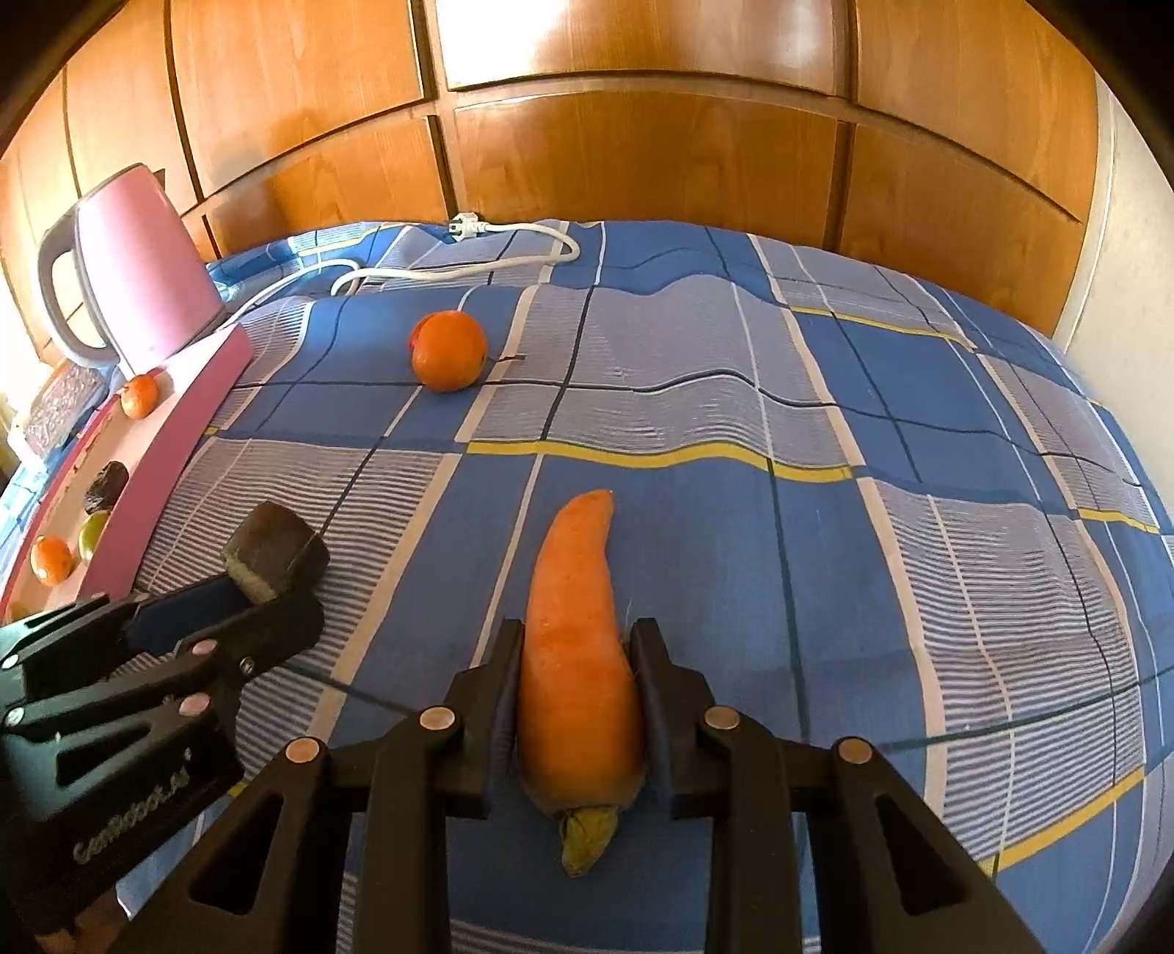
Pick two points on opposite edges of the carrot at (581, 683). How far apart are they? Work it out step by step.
Real size ≈ 2.5 cm
Edge pixels: (518, 690), (632, 678)
Size in pixels = √((632 - 518)² + (690 - 678)²) = 115 px
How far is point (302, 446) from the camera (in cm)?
19.2
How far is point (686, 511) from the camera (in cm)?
14.9
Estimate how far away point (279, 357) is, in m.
0.259
